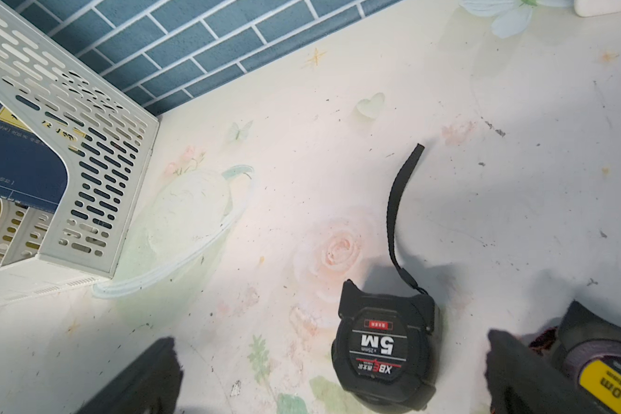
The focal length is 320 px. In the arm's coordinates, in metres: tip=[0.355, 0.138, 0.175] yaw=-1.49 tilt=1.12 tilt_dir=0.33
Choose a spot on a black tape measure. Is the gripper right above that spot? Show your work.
Black tape measure: at (386, 342)
Going straight down, the gripper lands at: (420, 373)
Offset right in the picture: about -0.019 m
Offset up in the picture: about 0.017 m
Picture right, in the arm's axes = (cos(yaw), sin(yaw)) = (cos(-1.49), sin(-1.49)) = (0.081, -0.997)
Picture up, in the arm's axes = (-sin(yaw), cos(yaw)) = (0.997, 0.081)
Move = offset right * picture right + offset up * picture up = -0.019 * (0.081, -0.997) + 0.017 * (0.997, 0.081) = (0.015, 0.020) m
Goal = tip + move = (0.355, 0.138) + (0.015, 0.020) = (0.370, 0.158) m
Distance to move = sqrt(0.015^2 + 0.020^2) = 0.025 m
Lined up (within 0.02 m)? 0.025 >= 0.02, so no
